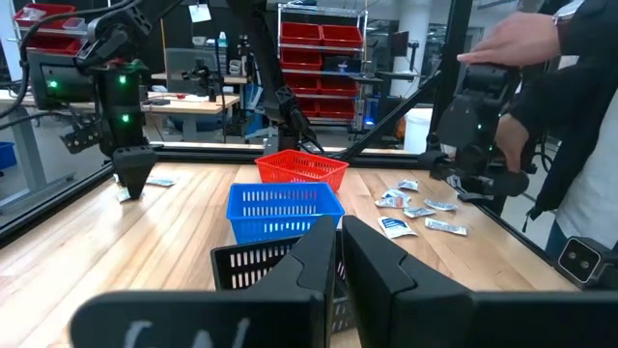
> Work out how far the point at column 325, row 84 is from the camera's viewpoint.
I'd estimate 261.1 centimetres.
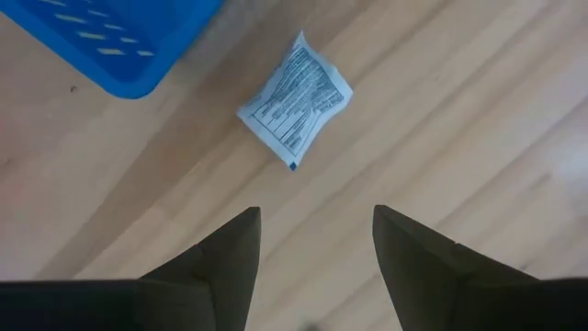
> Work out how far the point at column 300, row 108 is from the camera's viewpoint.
I'd estimate 13.7 centimetres.
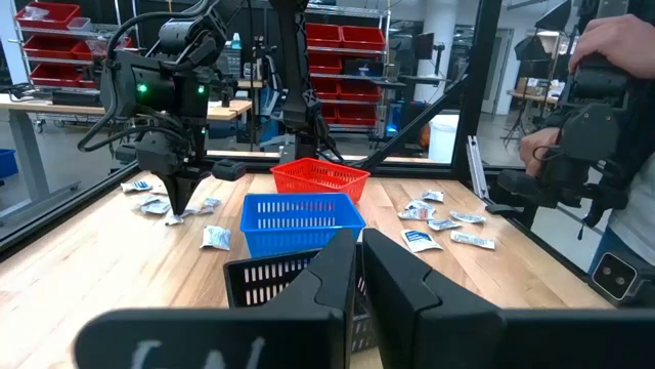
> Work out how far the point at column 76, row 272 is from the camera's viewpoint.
I'd estimate 39.5 centimetres.
